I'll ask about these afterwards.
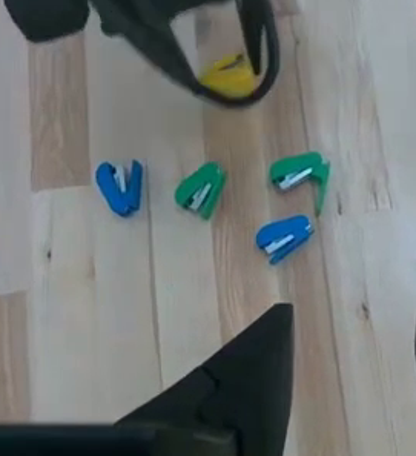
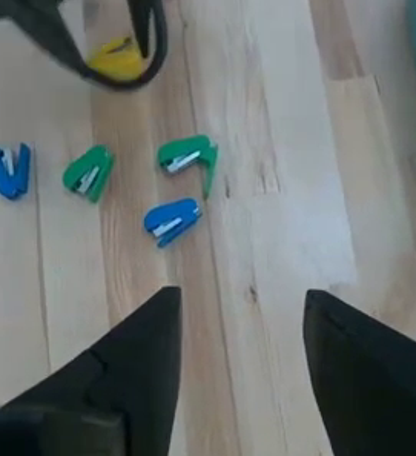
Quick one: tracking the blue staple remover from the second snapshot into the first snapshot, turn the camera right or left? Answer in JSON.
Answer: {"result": "right"}
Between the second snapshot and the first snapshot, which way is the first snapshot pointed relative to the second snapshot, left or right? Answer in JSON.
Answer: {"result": "left"}
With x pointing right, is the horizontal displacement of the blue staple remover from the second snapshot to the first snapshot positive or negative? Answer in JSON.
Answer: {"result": "positive"}
